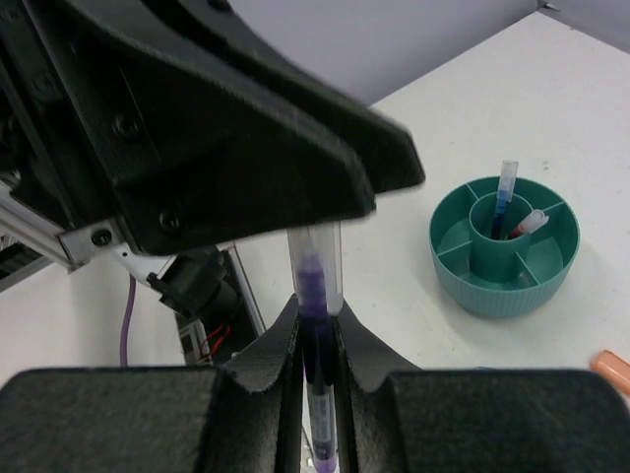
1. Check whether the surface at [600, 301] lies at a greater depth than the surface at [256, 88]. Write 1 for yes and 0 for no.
1
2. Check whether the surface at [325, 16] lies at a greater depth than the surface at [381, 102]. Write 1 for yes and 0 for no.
0
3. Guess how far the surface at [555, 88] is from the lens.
It's roughly 0.612 m from the lens.
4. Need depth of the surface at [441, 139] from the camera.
I'd say 0.628 m.
